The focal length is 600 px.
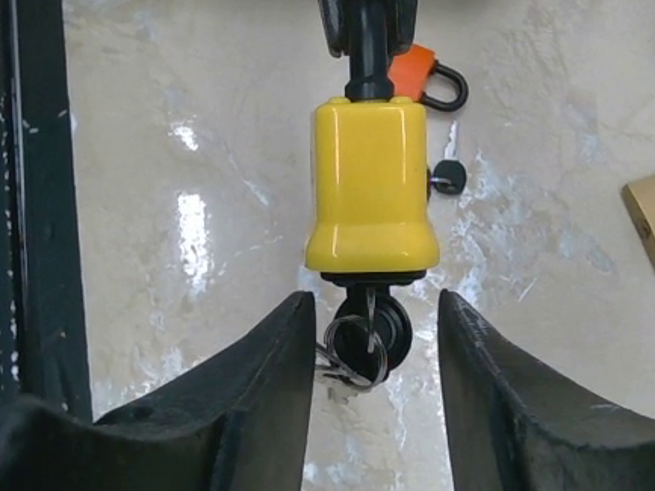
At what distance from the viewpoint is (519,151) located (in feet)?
1.29

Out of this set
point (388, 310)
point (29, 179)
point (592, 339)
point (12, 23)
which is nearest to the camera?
point (388, 310)

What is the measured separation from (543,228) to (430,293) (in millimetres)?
87

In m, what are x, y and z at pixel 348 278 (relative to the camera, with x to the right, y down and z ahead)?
(0.005, 0.007, 0.124)

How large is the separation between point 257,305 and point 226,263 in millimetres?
34

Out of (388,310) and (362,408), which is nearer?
(388,310)

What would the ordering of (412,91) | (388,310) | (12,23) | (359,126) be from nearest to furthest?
(359,126) < (388,310) < (412,91) < (12,23)

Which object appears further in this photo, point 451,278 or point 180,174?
point 180,174

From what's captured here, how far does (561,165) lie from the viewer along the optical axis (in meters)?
0.39

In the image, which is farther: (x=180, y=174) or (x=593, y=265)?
(x=180, y=174)

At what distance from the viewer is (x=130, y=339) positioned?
1.249 feet

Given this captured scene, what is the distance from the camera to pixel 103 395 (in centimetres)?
37.4

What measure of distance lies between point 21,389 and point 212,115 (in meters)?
0.21

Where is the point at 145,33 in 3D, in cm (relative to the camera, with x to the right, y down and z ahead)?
(-12.7, -14.9, 42.7)

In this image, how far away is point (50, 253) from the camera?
39.9cm

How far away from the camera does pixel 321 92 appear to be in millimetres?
410

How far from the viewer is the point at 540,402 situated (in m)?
0.08

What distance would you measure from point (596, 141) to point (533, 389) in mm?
355

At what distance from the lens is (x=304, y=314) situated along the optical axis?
0.13m

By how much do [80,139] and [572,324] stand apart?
345 mm

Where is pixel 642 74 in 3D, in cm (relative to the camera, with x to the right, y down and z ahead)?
(22.3, -12.1, 39.9)

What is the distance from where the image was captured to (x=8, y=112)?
1.373ft

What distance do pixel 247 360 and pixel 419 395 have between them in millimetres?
281
